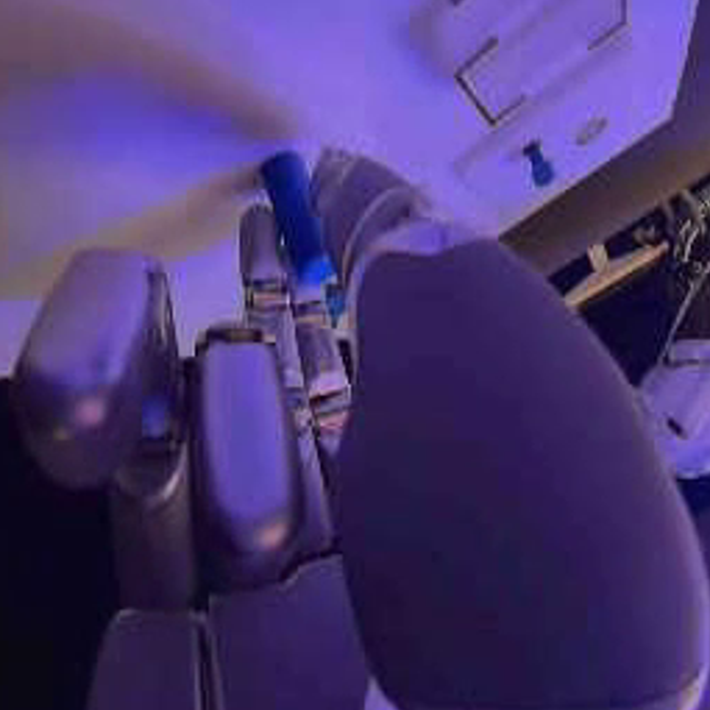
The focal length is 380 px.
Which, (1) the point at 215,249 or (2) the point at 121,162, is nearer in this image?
(2) the point at 121,162

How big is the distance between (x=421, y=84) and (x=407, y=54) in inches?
0.68

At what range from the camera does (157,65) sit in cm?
8.9

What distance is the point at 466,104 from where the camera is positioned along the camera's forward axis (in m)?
0.15

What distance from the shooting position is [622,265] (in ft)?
4.13

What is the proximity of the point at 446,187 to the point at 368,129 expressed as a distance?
76 mm

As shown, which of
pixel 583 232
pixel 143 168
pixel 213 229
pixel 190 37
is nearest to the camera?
pixel 190 37

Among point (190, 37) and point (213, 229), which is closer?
point (190, 37)

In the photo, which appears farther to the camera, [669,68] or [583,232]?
[583,232]

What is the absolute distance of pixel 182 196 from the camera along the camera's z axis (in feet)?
0.46

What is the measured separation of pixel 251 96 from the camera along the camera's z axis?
113mm

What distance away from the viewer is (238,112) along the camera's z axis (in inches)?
4.60

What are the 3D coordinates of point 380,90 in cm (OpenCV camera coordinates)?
(0.8, -8.2, 13.1)

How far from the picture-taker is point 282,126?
0.427 feet

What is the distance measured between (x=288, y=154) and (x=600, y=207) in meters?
0.41

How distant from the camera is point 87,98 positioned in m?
0.09

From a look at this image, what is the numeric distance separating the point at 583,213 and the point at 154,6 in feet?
1.45

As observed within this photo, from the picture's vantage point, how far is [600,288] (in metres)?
1.30

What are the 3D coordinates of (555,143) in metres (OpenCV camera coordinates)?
(0.122, -0.104, 0.193)

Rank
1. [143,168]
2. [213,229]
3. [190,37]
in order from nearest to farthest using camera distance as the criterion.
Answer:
[190,37]
[143,168]
[213,229]

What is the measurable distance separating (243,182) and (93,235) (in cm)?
6.7

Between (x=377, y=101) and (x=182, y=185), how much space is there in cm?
8.2

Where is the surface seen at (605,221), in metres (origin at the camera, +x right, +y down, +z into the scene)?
(0.357, -0.152, 0.445)
